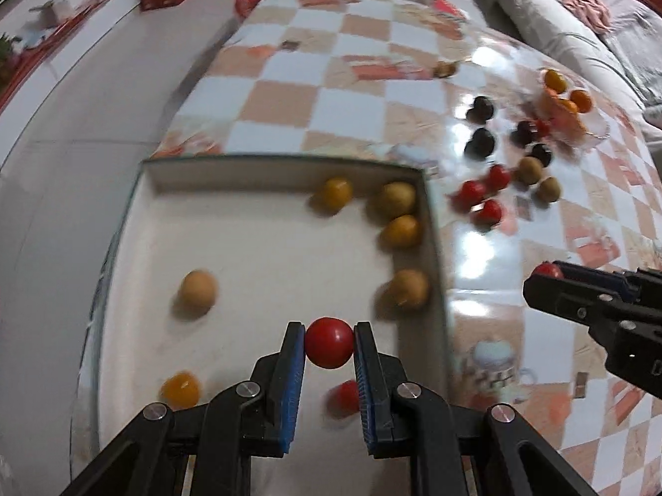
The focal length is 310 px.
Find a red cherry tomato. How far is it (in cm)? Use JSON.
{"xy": [328, 338], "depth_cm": 11.2}
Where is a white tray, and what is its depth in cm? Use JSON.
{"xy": [236, 216], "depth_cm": 21.6}
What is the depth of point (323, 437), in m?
0.165
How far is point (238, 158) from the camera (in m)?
0.201
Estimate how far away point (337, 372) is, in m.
0.182
